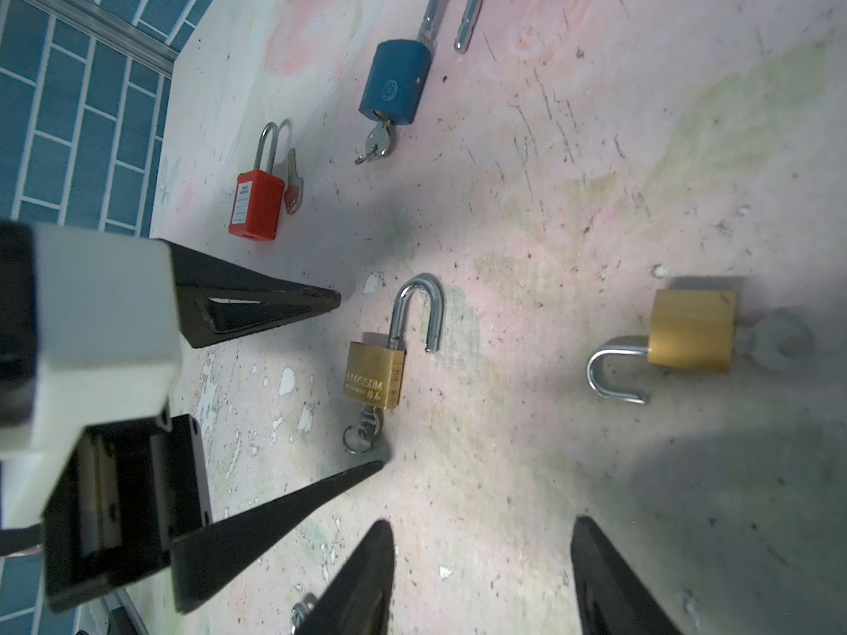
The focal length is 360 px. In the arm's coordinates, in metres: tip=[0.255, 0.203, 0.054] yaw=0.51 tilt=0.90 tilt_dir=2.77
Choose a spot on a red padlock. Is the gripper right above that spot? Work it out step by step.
Red padlock: at (257, 202)
Going straight down, the gripper lands at: (546, 503)
Gap right in the image: about -0.219 m
Gap up in the image: about 0.172 m
Image right, in the arm's axes = (cos(yaw), sin(yaw)) = (cos(0.51), sin(0.51)) = (0.873, 0.488)
Image up, in the arm's axes = (-sin(yaw), cos(yaw)) = (-0.488, 0.873)
Move = gap right * image right + gap up * image up = -0.219 * (0.873, 0.488) + 0.172 * (-0.488, 0.873) = (-0.275, 0.043) m
New position = tip + move = (0.255, 0.203) + (-0.275, 0.043) = (-0.020, 0.246) m
Length of the move = sqrt((-0.275)^2 + 0.043^2) = 0.278 m
Lined up (within 0.02 m)? 0.278 >= 0.02, so no
